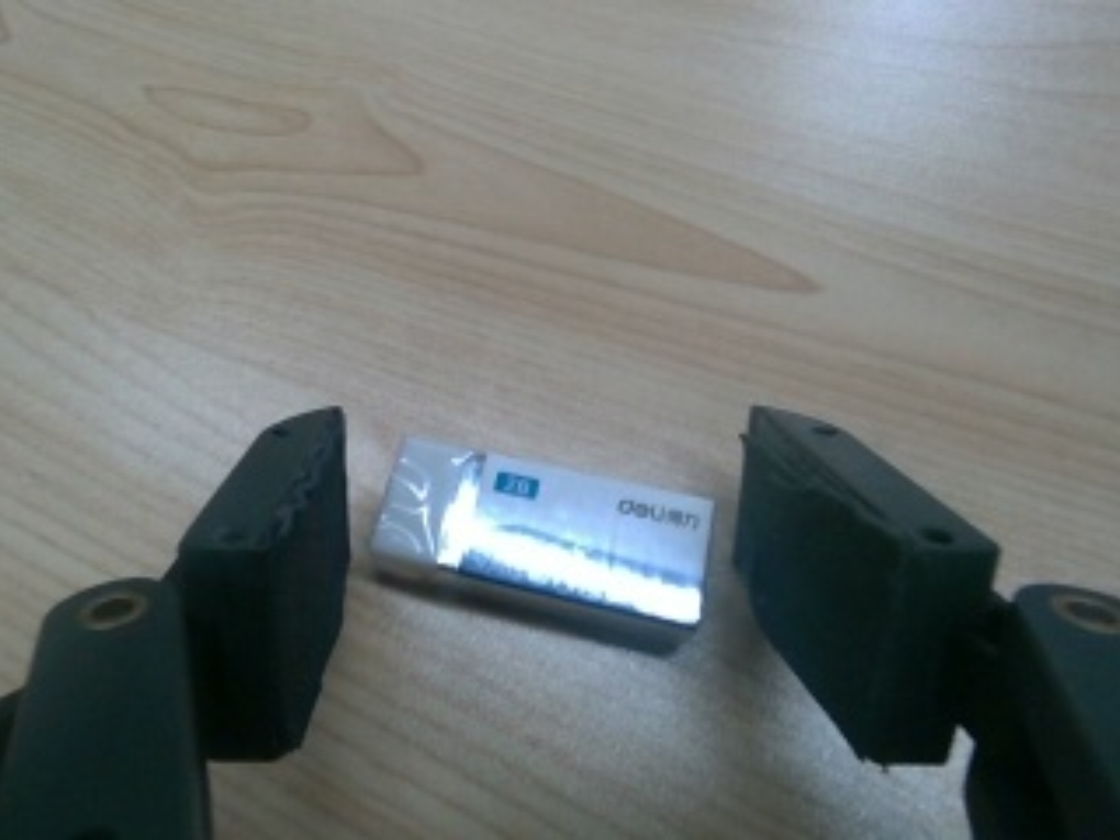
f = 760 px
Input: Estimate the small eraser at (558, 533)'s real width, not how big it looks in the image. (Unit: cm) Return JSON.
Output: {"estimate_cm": 1.8}
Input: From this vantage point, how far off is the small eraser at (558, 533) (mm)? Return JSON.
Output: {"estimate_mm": 98}
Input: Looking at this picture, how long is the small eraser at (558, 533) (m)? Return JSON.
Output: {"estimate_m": 0.043}
